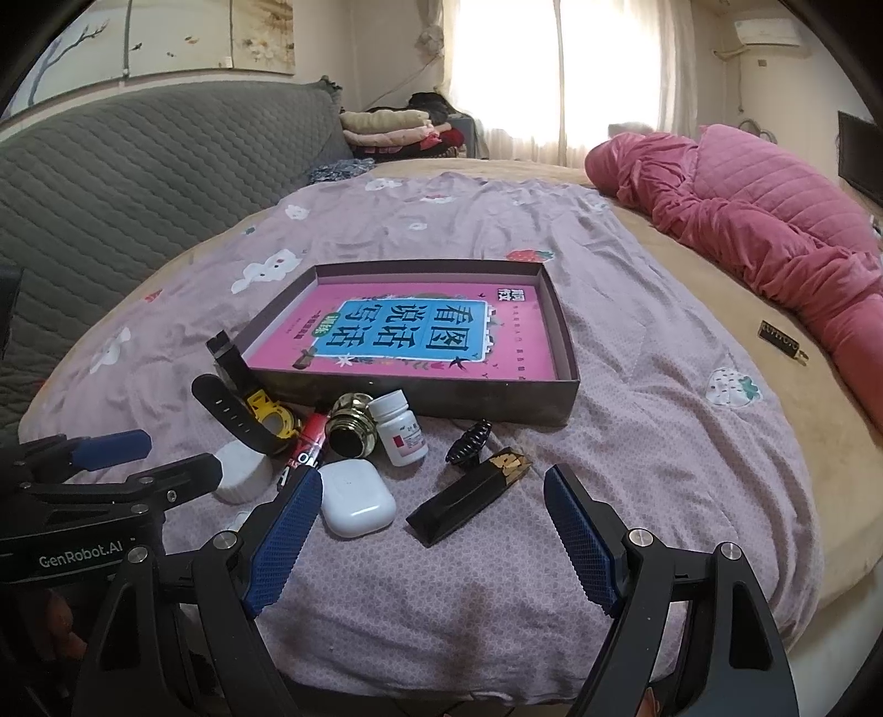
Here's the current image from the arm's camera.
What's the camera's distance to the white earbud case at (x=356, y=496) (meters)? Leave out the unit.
0.189
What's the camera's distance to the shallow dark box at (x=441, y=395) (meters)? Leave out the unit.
0.233
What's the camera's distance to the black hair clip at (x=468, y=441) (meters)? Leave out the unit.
0.214
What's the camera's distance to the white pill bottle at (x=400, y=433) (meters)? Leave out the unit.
0.213
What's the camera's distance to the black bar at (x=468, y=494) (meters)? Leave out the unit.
0.188
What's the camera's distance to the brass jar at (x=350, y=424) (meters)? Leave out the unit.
0.216
